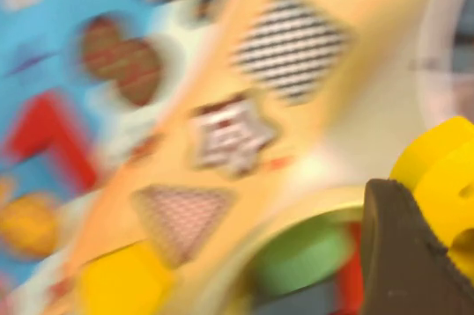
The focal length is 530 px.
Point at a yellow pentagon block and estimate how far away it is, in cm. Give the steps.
Pixel: (127, 282)
Edge pixels: (79, 278), (174, 278)
Size in pixels = 174 - 79 = 95 px
Physical size ≈ 3.9 cm
Depth = focal length * physical size / size in pixels = 530 * 3.9 / 95 = 21.8 cm
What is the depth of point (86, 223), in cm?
22.0
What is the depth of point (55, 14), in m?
0.207
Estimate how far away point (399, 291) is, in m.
0.067
